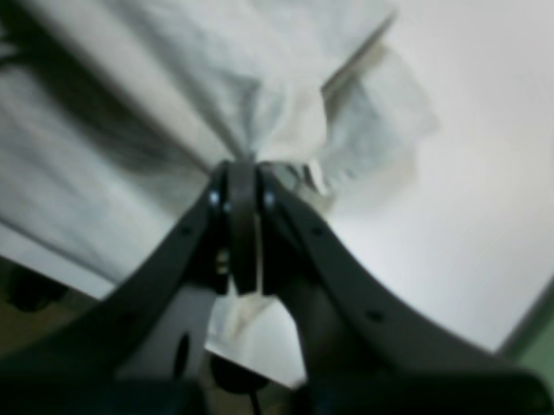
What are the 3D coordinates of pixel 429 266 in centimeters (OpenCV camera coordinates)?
(10.1, 3.9, 21.7)

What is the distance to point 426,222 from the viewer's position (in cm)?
21.1

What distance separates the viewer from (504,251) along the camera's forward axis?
23.0 cm

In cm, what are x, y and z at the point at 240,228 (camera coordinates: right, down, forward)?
(-1.1, 0.6, 9.4)

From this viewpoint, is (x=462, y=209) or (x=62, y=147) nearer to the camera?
(x=62, y=147)

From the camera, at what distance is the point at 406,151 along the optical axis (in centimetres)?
19.6

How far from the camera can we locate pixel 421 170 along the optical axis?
0.664ft

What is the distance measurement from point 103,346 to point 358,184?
0.546ft

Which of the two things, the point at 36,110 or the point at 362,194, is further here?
the point at 362,194

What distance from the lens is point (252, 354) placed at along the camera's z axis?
201mm

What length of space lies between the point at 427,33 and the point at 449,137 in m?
0.062

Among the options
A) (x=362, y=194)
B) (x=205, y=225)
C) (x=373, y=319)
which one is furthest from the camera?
(x=362, y=194)

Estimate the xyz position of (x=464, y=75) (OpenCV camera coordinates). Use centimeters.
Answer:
(11.0, -7.8, 19.5)

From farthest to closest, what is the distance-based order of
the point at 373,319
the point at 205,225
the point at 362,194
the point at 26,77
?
the point at 362,194, the point at 26,77, the point at 205,225, the point at 373,319

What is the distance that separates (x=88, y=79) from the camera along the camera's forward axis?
13.8cm

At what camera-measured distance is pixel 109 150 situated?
149 mm

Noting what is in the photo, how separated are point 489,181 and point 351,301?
0.200m

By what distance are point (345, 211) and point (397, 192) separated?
0.035 metres

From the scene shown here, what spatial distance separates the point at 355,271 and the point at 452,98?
0.172 meters

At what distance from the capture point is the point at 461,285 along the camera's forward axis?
0.744ft

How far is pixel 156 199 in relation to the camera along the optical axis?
0.158 metres

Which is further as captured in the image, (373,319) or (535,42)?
(535,42)

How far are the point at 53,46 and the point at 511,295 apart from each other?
31.9cm
